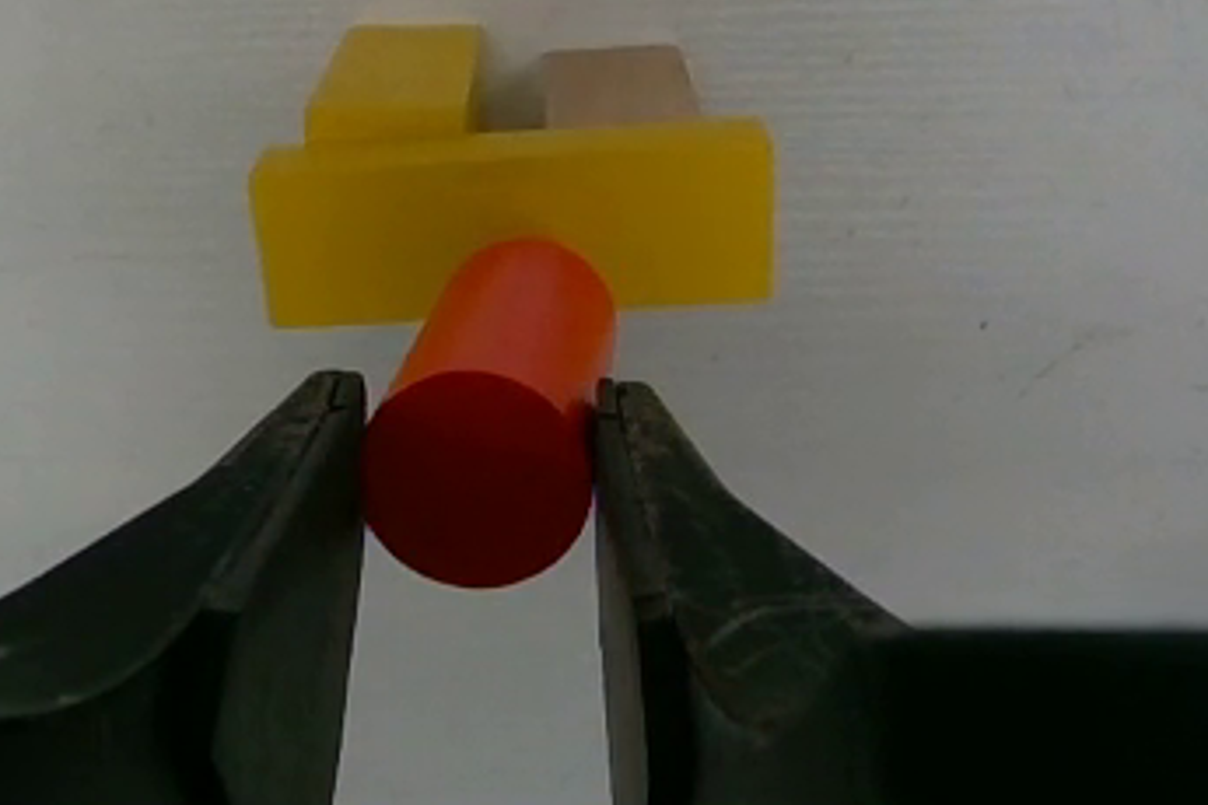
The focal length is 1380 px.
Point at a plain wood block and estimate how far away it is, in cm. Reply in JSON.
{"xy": [618, 82], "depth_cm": 23.5}
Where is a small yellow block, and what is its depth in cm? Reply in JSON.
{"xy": [397, 75], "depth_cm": 22.3}
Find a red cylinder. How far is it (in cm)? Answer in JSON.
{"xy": [484, 411], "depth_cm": 13.3}
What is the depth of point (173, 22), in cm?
25.3
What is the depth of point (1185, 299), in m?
0.270
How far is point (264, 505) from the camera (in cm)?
10.3
